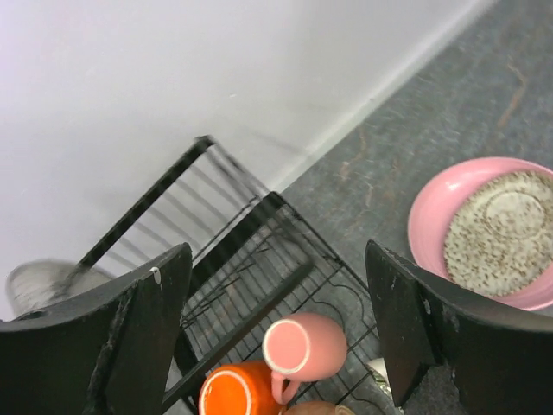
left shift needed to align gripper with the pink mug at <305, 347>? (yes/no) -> no
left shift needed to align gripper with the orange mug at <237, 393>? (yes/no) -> yes
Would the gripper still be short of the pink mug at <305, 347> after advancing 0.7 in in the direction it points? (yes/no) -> yes
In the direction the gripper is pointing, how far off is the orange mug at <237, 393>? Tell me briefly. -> About 0.2 in along the axis.
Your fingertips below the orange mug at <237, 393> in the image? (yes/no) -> No.
